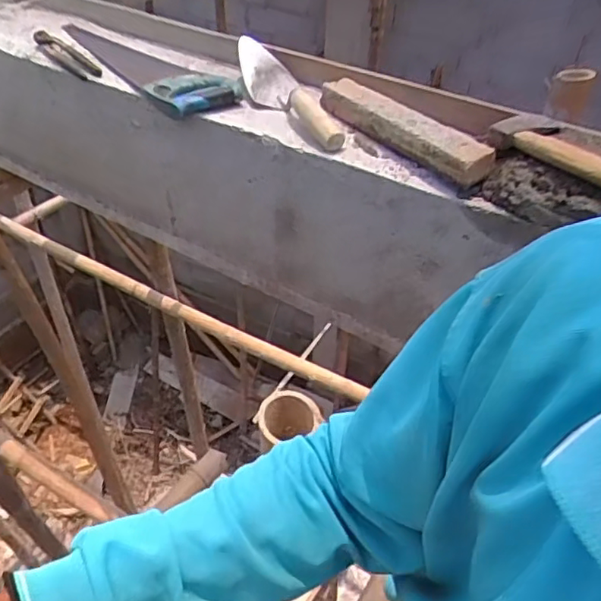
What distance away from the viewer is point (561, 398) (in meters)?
0.245

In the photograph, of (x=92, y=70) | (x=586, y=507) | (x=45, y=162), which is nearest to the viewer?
(x=586, y=507)

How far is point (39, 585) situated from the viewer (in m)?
0.344

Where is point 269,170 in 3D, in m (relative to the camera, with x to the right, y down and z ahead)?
(-0.050, -0.206, 0.934)

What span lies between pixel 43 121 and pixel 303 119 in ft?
1.912

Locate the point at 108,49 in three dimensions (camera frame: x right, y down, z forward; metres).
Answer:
(-0.365, -0.476, 1.120)

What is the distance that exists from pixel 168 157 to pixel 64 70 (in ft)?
0.864

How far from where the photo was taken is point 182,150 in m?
0.990

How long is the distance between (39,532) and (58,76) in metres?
1.824

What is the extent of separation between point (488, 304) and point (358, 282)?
731mm

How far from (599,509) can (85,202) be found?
1304 mm

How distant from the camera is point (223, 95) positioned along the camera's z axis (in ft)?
3.091

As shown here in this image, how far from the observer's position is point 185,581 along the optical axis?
38.8cm

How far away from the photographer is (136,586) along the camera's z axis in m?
0.369

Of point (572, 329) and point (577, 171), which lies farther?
point (577, 171)

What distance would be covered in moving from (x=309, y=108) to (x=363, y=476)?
2.160 feet

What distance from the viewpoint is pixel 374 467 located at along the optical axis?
0.387 m

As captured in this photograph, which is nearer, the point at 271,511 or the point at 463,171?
the point at 271,511

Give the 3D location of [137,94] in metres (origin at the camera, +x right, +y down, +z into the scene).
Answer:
(-0.274, -0.346, 0.992)

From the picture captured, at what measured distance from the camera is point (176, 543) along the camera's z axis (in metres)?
0.385

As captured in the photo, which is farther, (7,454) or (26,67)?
(7,454)

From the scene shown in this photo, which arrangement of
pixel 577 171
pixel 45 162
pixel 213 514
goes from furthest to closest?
pixel 45 162 > pixel 577 171 > pixel 213 514

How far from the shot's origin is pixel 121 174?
3.753 ft
